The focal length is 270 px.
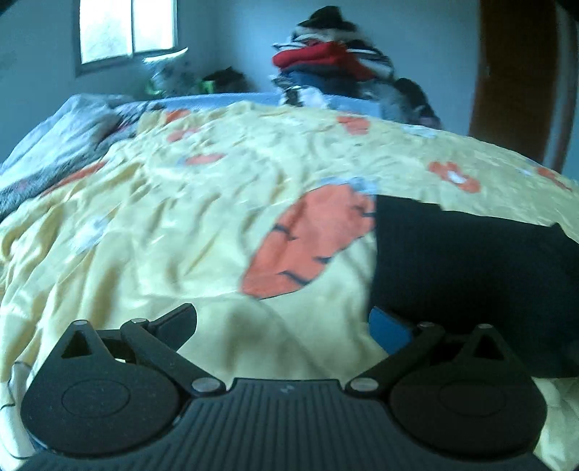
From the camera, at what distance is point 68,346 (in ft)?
0.203

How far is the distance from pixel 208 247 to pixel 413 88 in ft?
7.849

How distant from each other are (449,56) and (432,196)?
7.792 feet

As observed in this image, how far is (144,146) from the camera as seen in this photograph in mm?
508

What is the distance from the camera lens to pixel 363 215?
28.6 cm

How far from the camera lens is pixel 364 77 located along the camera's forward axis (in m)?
1.689

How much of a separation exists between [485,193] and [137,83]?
247.3 centimetres

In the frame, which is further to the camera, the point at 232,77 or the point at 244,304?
the point at 232,77

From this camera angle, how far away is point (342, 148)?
46.1 centimetres

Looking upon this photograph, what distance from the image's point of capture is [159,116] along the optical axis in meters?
0.734

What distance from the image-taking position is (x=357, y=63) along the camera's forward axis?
1.608 meters

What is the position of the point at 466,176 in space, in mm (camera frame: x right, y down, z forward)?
(319, -116, 388)

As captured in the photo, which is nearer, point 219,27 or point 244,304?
point 244,304

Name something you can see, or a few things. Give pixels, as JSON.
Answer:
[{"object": "bright window", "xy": [126, 28]}, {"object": "black fabric pants", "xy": [466, 253]}, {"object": "brown wooden door", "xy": [513, 79]}]

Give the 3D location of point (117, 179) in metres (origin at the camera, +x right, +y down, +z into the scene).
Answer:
(-0.285, -0.104, 0.380)

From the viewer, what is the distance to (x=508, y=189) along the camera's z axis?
359 mm

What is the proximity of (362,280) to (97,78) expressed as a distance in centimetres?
233.7

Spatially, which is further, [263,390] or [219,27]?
[219,27]
